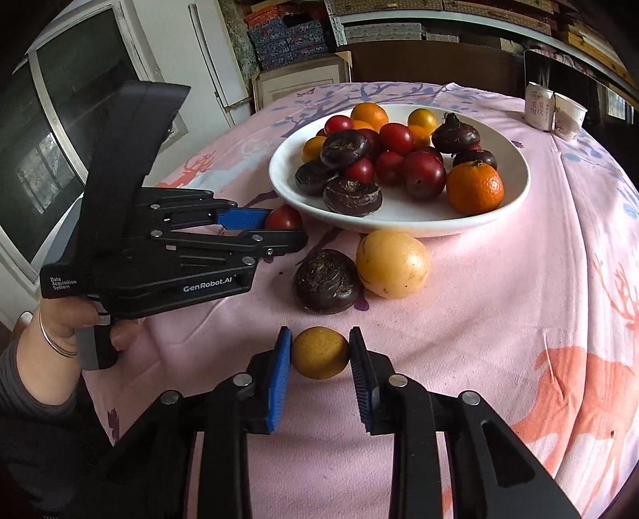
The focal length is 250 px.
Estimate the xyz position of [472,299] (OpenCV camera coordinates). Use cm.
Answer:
(9.4, 1.7, 13.3)

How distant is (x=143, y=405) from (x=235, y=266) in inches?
4.95

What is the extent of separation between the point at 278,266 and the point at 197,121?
1408mm

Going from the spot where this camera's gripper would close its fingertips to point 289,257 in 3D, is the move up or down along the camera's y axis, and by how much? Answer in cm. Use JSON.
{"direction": "up", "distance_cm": 4.8}

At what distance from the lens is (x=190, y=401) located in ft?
0.226

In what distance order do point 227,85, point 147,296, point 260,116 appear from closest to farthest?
point 147,296 < point 260,116 < point 227,85

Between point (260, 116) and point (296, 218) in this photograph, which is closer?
point (296, 218)

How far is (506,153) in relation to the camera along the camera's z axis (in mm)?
178

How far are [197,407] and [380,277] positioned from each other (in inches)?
4.04

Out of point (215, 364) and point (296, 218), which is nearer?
point (215, 364)

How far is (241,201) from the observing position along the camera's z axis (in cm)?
26.2

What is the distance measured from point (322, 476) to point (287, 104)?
0.688m

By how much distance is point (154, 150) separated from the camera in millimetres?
71

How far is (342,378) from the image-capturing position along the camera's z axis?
0.122 meters

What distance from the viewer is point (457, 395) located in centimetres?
10.1

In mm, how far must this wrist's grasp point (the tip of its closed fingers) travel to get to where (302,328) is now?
23

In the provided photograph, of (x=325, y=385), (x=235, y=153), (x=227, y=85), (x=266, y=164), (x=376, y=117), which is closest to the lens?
(x=325, y=385)

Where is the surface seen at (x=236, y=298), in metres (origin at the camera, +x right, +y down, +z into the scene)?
(-0.063, 0.020, 0.174)

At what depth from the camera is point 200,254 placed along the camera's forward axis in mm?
116

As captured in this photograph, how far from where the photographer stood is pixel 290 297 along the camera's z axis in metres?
0.165

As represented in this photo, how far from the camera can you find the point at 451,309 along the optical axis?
5.21 inches

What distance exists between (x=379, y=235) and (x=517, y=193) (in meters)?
0.121

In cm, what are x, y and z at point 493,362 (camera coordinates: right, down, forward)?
(9.4, 5.0, 10.4)

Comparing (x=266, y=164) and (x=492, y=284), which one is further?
(x=266, y=164)

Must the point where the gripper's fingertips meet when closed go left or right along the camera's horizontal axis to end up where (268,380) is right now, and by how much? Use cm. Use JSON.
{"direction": "left", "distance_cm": 2.0}

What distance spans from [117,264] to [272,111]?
558mm

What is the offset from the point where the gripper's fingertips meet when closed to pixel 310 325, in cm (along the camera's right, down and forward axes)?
(-0.8, -0.4, 1.9)
